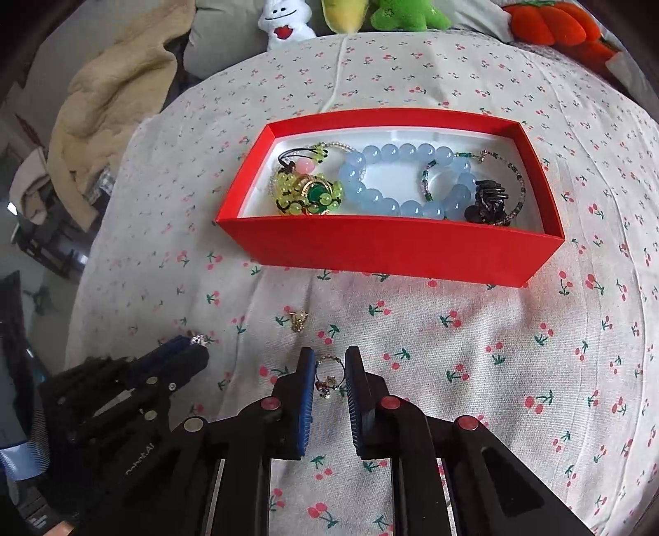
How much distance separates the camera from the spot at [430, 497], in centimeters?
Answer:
4.0
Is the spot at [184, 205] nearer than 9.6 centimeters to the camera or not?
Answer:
no
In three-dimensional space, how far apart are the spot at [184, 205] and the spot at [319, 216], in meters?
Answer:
0.197
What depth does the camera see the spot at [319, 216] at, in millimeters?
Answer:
108
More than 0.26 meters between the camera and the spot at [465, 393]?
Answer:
no
